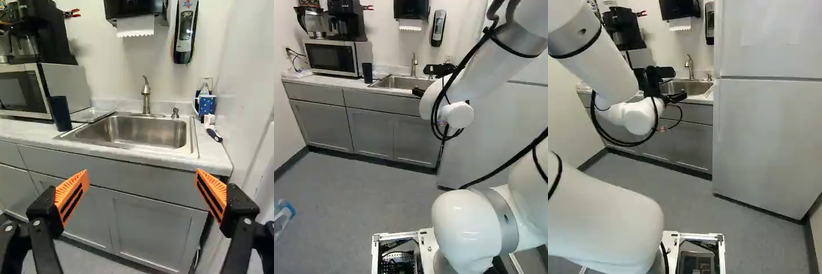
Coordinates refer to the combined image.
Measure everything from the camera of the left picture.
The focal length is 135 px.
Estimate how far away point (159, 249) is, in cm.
68.6
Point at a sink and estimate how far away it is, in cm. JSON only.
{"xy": [135, 132], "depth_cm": 93.5}
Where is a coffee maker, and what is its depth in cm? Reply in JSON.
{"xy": [46, 34], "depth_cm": 72.1}
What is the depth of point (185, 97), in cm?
90.9
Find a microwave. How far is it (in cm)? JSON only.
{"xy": [15, 91], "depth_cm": 75.6}
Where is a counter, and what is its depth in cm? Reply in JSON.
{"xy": [4, 129], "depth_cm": 72.1}
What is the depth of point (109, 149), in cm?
50.8
